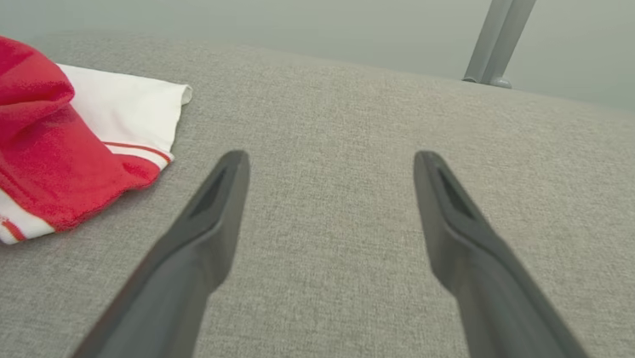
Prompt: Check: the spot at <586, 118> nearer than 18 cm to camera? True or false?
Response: False.

